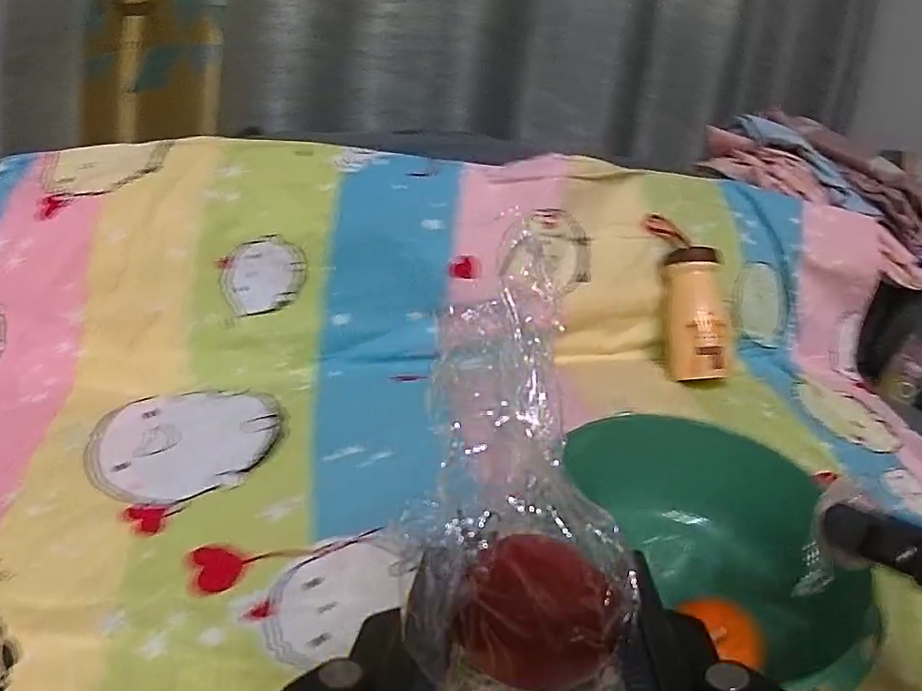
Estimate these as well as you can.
<question>For an observer opposite the camera and looking at it, does the yellow bottle at pixel [694, 317] appear to the right of the red fruit at pixel [535, 615]?
A: yes
B: no</question>
<answer>B</answer>
<question>With scissors working down from the picture's top, which of the red fruit at pixel [535, 615] or the yellow bottle at pixel [694, 317] do they reach first?
A: the yellow bottle
B: the red fruit</question>
<answer>A</answer>
<question>Suppose a fan blew on the yellow bottle at pixel [694, 317] from the side that faces away from the centre of the picture. Which way would it get pushed, right or left?
A: left
B: right</question>
<answer>A</answer>
<question>Scanning upward from the bottom edge of the image, which of the red fruit at pixel [535, 615] or the yellow bottle at pixel [694, 317] do you hit first?
A: the red fruit
B: the yellow bottle</question>
<answer>A</answer>
<question>From the viewpoint of someone looking back toward the camera, is the green bowl at pixel [690, 483] on their right or left?
A: right
B: left</question>
<answer>B</answer>
<question>If depth is the z coordinate along the optical axis, pointing away from the lens, is the depth of the red fruit at pixel [535, 615] lower than that of the yellow bottle at pixel [694, 317]?
A: no
B: yes</question>
<answer>B</answer>
